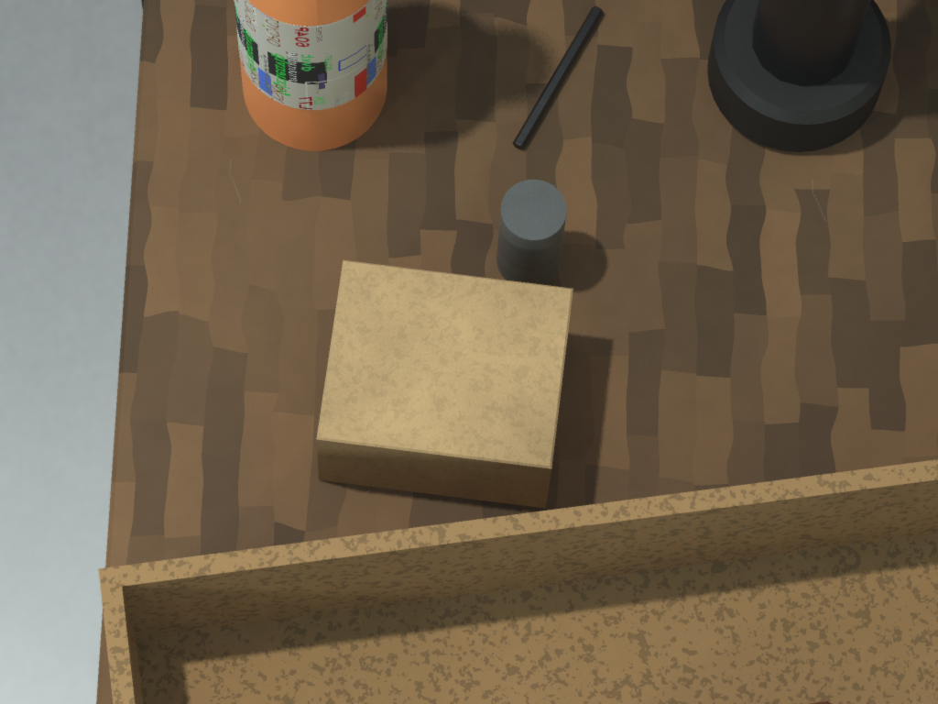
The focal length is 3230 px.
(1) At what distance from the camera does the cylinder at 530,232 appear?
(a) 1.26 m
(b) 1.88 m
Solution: (a)
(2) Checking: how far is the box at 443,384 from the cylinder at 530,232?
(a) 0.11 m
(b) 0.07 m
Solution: (b)
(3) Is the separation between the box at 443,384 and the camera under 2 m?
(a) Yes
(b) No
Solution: (a)
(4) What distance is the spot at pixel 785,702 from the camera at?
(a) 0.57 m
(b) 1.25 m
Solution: (b)
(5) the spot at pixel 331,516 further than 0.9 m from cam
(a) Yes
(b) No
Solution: (a)
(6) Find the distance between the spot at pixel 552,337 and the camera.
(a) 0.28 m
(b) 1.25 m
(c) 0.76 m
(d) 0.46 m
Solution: (b)
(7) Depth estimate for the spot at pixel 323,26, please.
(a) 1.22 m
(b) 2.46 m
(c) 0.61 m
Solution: (a)
